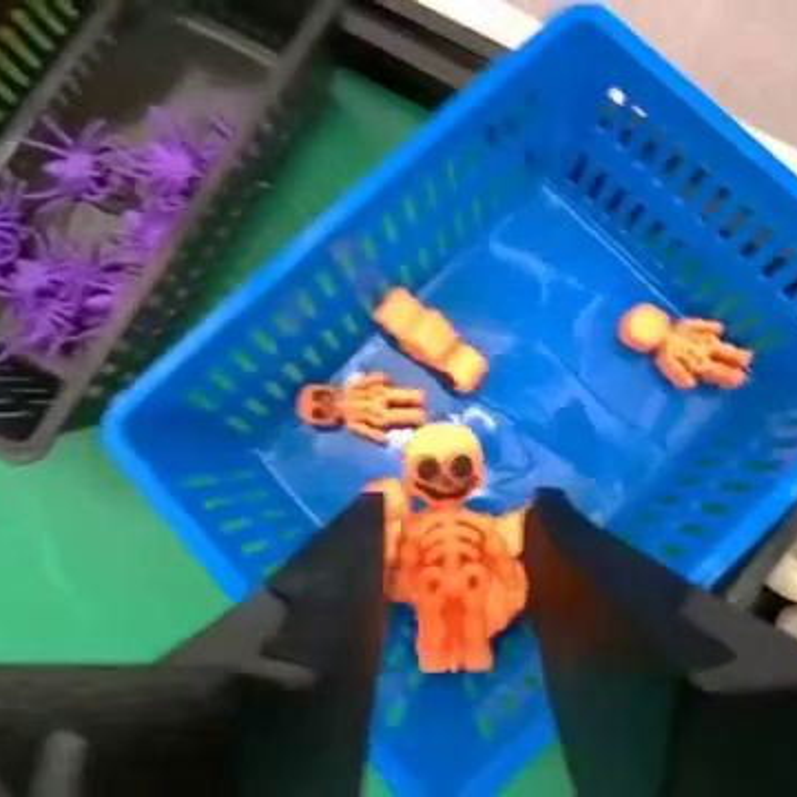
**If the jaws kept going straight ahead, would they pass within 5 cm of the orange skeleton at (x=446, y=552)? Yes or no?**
yes

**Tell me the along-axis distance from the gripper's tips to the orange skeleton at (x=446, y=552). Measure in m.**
0.046

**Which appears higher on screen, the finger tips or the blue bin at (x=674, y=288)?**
the blue bin at (x=674, y=288)

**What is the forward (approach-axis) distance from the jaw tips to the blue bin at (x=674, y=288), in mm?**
111

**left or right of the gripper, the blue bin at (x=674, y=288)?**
right

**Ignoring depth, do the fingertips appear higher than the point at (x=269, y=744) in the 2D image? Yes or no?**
yes

